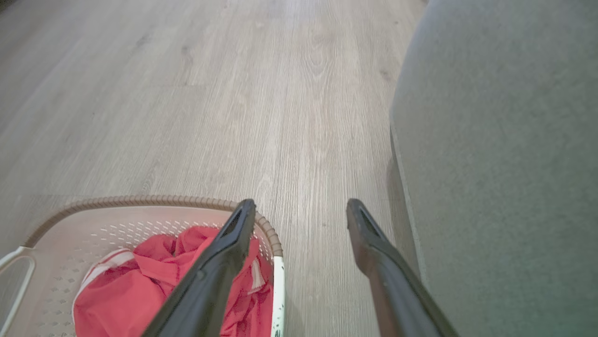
Distance from the point at column 98, row 19 to the grey sofa at column 504, row 140?
123.1 cm
Distance from the point at column 537, row 23 to the point at column 131, row 151?
61.9 cm
Distance from the point at column 350, row 278 to the point at column 494, row 97?
28.3 cm
Distance from the point at column 489, row 286 to the point at column 496, row 60?
15.0 cm
Tell me how far into the scene the grey sofa at column 504, row 140 sits, measured from the camera.
14.1 cm
which is deeper the point at column 537, row 23 or the point at column 496, row 60
the point at column 496, row 60
In this picture, how far from the camera is the point at column 494, row 97?
15.0 cm
